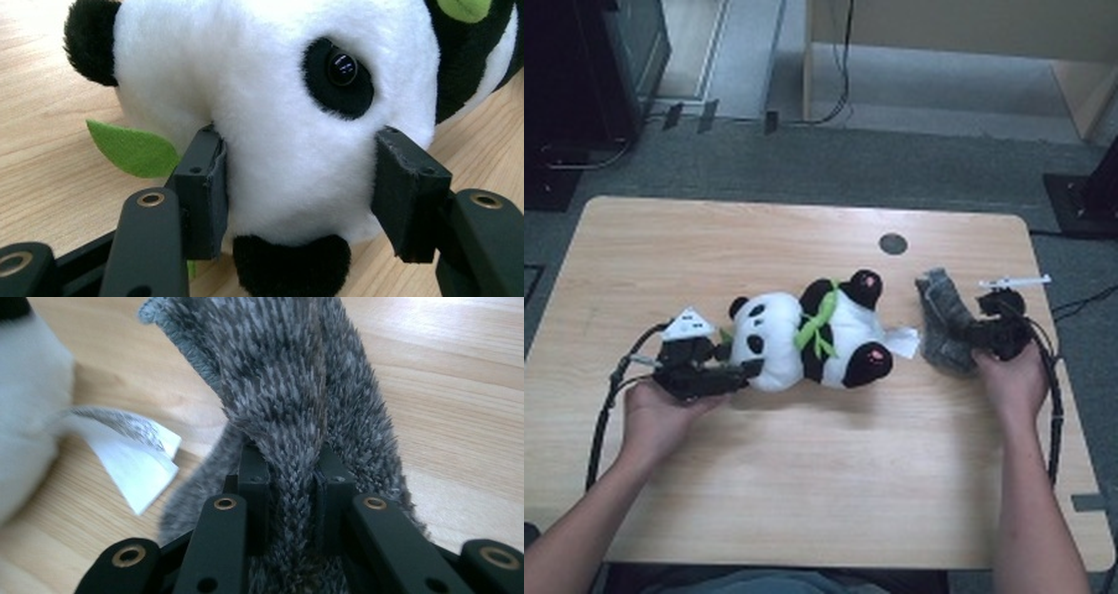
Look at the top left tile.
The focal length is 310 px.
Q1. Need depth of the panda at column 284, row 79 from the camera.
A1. ~3.5 inches.

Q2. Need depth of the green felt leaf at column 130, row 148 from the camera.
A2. ~5.0 inches.

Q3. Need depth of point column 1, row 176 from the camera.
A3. ~5.2 inches.

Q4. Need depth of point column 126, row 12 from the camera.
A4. ~4.6 inches.

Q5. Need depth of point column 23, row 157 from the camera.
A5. ~5.5 inches.

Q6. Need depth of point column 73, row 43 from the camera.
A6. ~4.8 inches.

